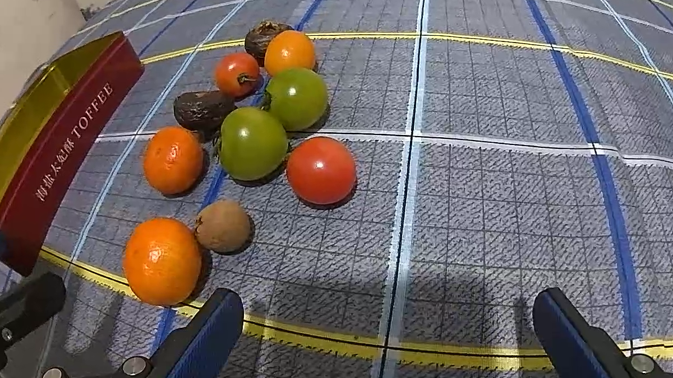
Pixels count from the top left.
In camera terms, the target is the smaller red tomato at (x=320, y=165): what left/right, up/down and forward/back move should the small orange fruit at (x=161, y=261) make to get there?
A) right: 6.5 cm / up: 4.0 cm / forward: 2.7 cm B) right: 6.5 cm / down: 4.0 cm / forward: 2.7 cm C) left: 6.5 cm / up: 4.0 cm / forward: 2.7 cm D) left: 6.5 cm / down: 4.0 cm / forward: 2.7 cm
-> A
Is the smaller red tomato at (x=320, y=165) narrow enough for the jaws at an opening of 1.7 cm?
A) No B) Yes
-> A
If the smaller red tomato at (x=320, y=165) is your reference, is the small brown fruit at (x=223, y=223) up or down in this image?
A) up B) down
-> B
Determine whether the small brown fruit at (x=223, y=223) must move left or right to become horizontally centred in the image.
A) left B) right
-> B
